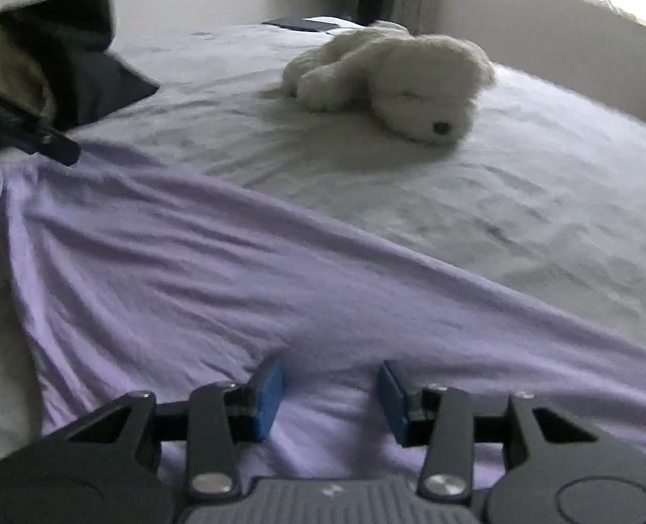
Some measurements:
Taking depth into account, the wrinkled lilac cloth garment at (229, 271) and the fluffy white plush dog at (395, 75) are 29.4 cm apart.
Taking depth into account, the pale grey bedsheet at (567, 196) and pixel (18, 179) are 49.2 cm apart.
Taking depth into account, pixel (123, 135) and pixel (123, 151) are 8.3 cm apart.
